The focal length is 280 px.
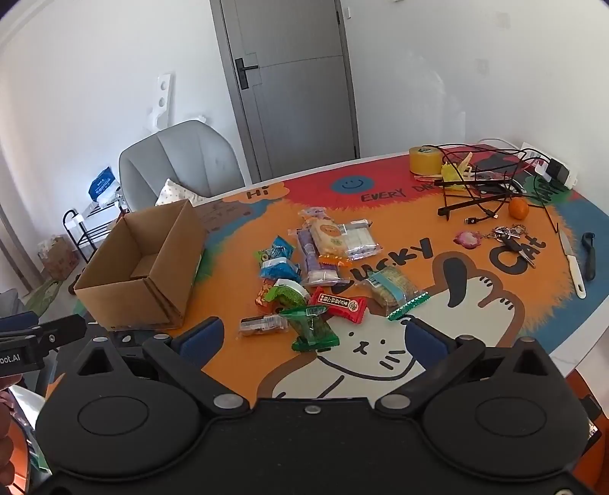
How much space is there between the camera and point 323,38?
1570 mm

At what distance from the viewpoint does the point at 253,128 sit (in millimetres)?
1861

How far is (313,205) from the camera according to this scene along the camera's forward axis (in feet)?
1.829

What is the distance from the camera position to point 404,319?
0.316 meters

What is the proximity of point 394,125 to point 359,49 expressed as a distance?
2.012 ft

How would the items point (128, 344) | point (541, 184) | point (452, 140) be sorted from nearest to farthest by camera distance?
point (128, 344) → point (541, 184) → point (452, 140)

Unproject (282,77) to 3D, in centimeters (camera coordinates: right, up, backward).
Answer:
(-21.0, 119.9, -169.0)

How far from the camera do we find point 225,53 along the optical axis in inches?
58.69

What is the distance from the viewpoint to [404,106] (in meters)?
1.257

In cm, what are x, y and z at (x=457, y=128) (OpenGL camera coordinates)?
(55.9, 47.3, -92.2)

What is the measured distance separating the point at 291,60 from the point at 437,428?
82.03 inches

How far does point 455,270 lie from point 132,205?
95.0 centimetres

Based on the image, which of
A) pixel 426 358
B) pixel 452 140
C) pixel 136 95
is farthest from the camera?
pixel 136 95

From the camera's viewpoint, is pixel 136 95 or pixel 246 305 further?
pixel 136 95

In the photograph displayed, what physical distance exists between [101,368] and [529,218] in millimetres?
601

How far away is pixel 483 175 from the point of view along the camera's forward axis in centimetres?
53.6

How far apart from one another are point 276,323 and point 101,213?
2260 mm

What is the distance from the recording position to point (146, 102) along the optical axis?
152.2 cm

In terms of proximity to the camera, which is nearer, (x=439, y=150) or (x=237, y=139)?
(x=439, y=150)

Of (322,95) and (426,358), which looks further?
(322,95)

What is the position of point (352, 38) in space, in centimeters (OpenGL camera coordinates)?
(26.3, 141.7, -149.6)

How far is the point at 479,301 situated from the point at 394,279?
117mm

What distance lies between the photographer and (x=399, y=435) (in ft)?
0.150
